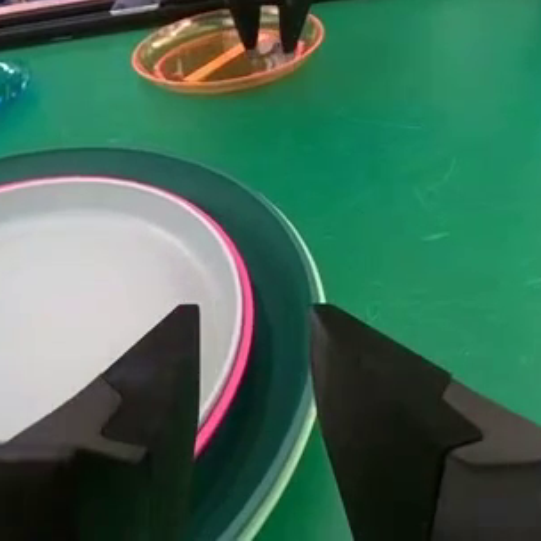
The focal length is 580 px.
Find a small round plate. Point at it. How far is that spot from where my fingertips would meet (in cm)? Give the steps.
Where the fingertips would meet: at (252, 327), depth ≈ 11.0 cm
Small round plate: at (191, 59), depth ≈ 50.0 cm
Ahead = object depth - fingertip depth = 50.0 - 11.0 = 39.0 cm
Right of the fingertips ≈ -1.7 cm
Down from the fingertips ≈ -16.4 cm
Total distance = sqrt(ahead^2 + right^2 + down^2) = sqrt(39.0^2 + (-1.7)^2 + (-16.4)^2) = 42.3 cm
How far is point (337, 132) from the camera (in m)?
0.37
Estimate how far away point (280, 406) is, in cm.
18.6
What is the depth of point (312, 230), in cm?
30.3
